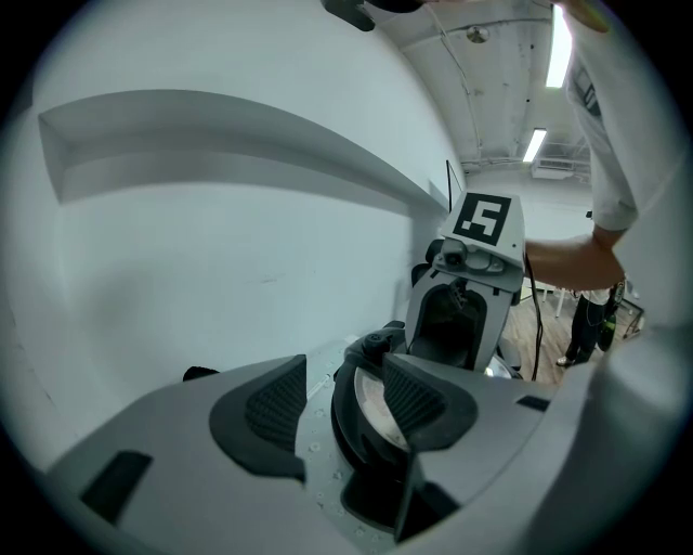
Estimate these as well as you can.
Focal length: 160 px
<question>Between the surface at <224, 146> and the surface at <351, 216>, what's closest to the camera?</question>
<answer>The surface at <224, 146></answer>
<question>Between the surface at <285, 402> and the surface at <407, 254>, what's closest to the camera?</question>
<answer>The surface at <285, 402></answer>
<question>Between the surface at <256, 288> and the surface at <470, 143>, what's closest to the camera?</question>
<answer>The surface at <256, 288></answer>
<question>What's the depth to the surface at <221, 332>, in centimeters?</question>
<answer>~38.1cm</answer>
